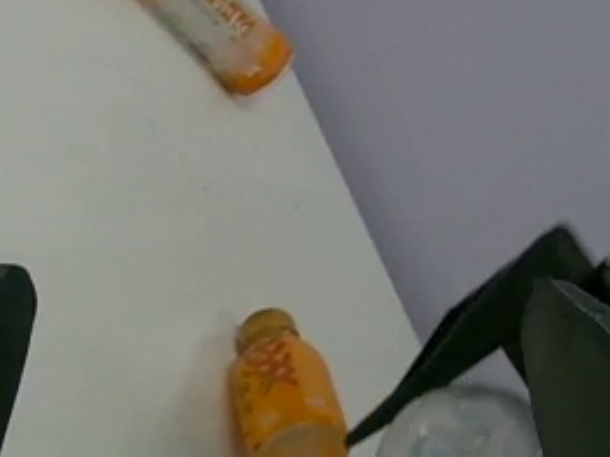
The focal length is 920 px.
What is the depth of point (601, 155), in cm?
86.1
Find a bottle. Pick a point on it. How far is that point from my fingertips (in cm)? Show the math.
Where the fingertips would meet: pixel (272, 293), depth ≈ 14.9 cm
Bottle: pixel (287, 409), depth ≈ 54.3 cm
Forward = object depth − fingertip depth = 54.3 − 14.9 = 39.4 cm
Right of the fingertips ≈ -0.7 cm
Down from the fingertips ≈ 11.3 cm
Straight-line distance = √(forward² + right² + down²) = √(39.4² + (-0.7)² + 11.3²) = 41.0 cm
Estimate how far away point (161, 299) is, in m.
0.598
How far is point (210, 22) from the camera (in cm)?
76.7
